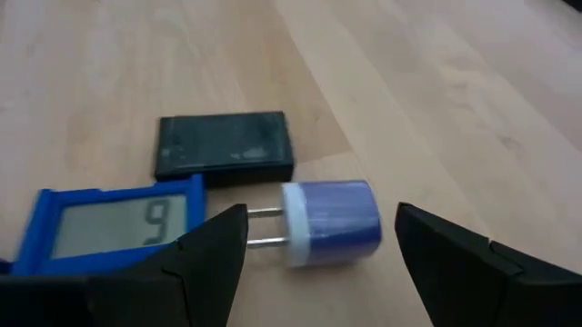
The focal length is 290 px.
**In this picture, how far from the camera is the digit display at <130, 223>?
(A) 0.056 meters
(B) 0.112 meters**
B

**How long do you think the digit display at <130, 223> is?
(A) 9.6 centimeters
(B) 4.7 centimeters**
B

